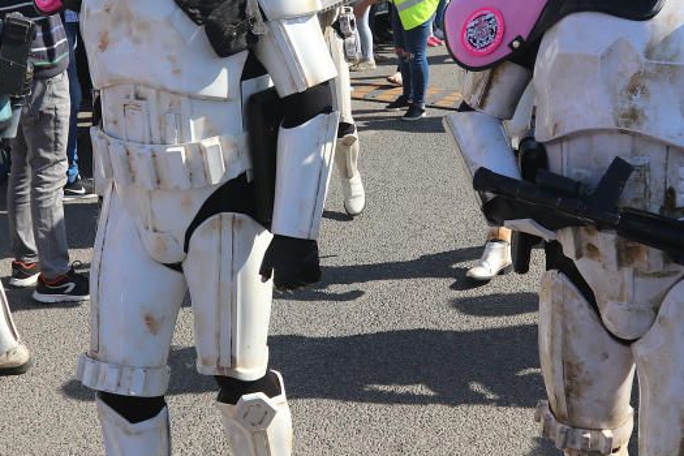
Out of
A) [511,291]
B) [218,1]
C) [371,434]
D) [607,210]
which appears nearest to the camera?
[607,210]

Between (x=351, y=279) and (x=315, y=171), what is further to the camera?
(x=351, y=279)

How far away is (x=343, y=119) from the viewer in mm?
5467

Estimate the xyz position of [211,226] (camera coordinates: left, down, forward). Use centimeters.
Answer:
(35, -1, 263)

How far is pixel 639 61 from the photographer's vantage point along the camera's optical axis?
2.09 m

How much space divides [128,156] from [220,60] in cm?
35

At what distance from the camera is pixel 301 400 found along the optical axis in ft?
13.1

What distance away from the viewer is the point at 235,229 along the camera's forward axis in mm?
2652

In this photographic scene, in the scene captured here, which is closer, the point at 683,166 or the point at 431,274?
the point at 683,166

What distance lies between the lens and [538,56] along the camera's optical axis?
226cm

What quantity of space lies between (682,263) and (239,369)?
4.16 ft

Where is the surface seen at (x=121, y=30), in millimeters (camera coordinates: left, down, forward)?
(566, -508, 2518)

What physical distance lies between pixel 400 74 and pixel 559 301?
795 centimetres

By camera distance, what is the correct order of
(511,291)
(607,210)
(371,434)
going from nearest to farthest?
(607,210) < (371,434) < (511,291)

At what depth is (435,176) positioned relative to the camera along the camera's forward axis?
697 centimetres

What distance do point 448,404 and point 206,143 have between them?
6.08 feet

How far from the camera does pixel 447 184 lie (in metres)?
6.81

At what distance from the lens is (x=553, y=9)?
2.19 m

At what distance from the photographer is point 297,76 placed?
2546 mm

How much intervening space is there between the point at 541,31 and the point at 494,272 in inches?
117

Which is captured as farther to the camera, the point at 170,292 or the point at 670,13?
the point at 170,292

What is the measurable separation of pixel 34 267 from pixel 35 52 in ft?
3.92

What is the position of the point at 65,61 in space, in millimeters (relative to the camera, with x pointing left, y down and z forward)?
(1380, -831, 4903)
